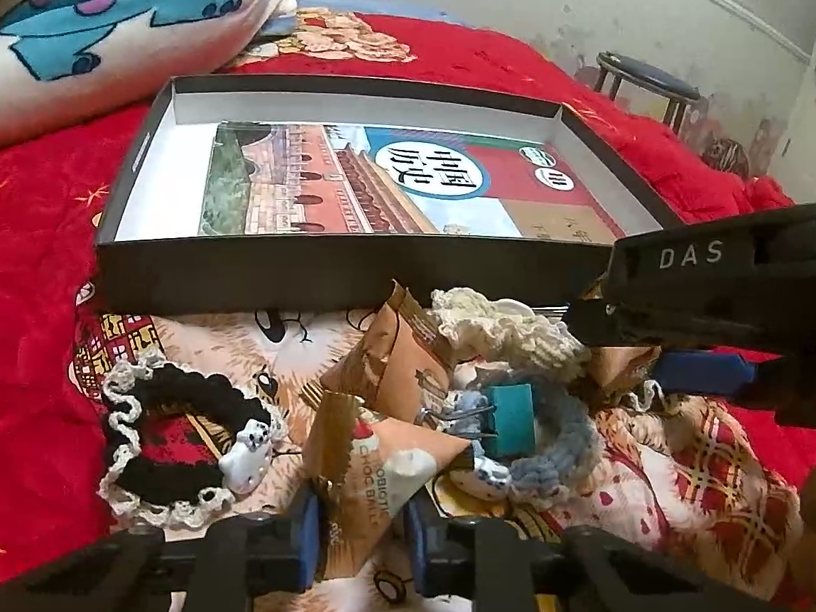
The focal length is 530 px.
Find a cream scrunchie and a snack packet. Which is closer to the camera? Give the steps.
Cream scrunchie: at (510, 325), depth ≈ 19.5 cm
Snack packet: at (369, 476), depth ≈ 13.1 cm
Comparison: 13.1 < 19.5
Closer to the camera: snack packet
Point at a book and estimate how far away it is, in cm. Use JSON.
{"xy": [369, 184], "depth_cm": 31.1}
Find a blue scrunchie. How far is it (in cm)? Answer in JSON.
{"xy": [559, 438], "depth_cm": 18.7}
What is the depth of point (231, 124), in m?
0.34
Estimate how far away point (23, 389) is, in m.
0.18
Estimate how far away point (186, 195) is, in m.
0.28
